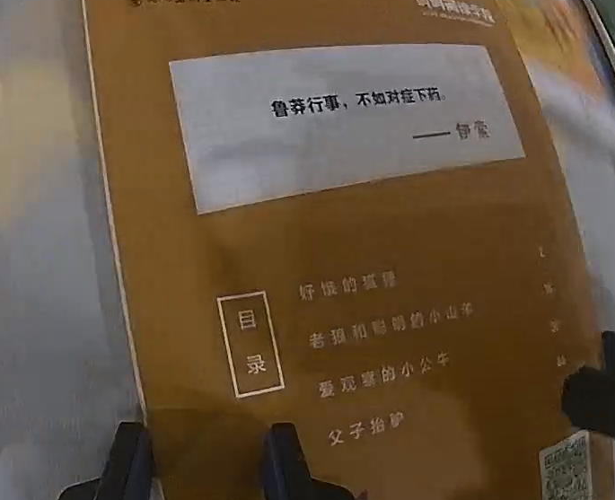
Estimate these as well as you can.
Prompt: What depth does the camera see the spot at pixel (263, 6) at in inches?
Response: 6.1

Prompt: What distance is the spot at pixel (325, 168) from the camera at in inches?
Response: 5.8

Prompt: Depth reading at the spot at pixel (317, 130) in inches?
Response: 5.9

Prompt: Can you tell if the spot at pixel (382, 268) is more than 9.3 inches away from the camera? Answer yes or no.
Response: No

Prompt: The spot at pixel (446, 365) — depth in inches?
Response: 5.9

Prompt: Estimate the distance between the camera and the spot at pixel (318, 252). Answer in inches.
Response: 5.6

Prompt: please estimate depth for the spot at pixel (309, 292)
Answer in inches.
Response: 5.4

